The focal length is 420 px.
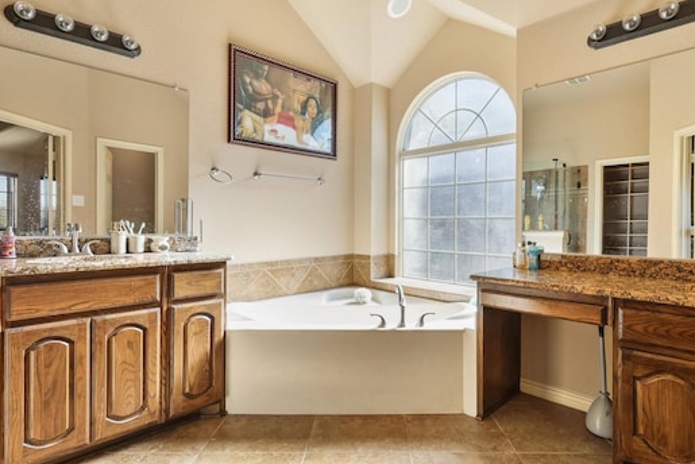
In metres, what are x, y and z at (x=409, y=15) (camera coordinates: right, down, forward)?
(0.49, -1.68, 3.20)

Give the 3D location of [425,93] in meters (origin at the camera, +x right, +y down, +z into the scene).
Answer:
(0.68, -1.19, 3.56)

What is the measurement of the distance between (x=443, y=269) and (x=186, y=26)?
8.57 feet

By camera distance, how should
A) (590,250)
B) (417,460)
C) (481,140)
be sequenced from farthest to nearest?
1. (481,140)
2. (590,250)
3. (417,460)

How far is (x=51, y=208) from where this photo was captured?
2.34m

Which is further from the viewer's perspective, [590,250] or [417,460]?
[590,250]

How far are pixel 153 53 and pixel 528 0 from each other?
231cm

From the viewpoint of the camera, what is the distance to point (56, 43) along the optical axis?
2.34 metres

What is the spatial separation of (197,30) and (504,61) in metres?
2.13

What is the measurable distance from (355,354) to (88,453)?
135 centimetres

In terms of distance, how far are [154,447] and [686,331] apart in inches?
95.0

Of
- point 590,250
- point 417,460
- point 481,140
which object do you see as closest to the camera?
point 417,460

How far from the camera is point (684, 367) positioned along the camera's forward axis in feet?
5.16

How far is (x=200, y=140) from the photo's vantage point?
2.89 m

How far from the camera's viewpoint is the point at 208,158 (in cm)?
293

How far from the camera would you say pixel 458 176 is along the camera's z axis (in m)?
3.42

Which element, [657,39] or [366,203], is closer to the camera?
[657,39]

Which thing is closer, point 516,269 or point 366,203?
point 516,269

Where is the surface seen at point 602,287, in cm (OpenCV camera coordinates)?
(113, 25, 180)

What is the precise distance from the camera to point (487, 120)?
318cm

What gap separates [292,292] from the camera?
11.2 feet

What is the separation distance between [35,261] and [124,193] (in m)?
0.68

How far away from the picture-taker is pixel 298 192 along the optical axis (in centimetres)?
346
